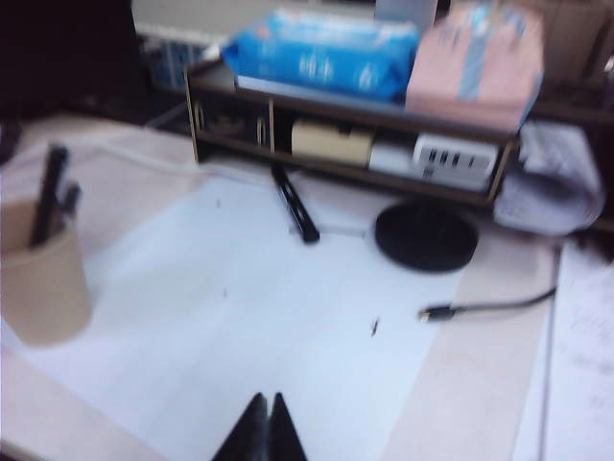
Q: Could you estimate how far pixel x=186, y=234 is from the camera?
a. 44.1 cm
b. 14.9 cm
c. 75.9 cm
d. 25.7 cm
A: a.
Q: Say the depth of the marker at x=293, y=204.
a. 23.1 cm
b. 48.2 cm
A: b.
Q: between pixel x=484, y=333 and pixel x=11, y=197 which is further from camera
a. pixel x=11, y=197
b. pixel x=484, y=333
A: a.
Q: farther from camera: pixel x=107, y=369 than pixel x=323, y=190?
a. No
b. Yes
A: a.
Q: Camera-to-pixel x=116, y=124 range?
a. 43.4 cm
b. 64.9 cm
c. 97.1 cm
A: b.
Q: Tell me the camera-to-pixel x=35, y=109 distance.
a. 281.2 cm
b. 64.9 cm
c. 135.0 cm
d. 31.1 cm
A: b.
